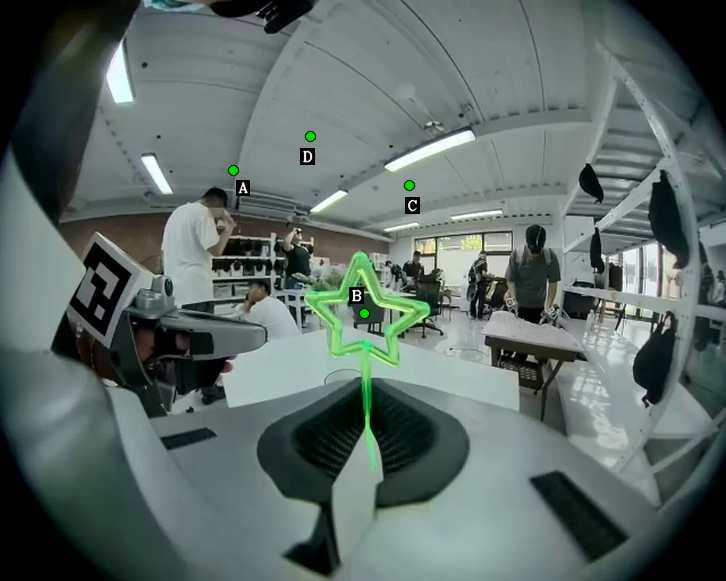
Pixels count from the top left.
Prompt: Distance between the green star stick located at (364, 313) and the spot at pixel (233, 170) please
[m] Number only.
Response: 3.92

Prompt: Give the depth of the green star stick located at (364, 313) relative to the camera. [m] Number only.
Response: 2.51

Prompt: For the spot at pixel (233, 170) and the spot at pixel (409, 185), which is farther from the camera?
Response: spot at pixel (409, 185)

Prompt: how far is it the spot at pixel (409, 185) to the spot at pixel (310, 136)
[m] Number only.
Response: 2.57

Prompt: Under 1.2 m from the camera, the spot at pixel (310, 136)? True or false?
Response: false

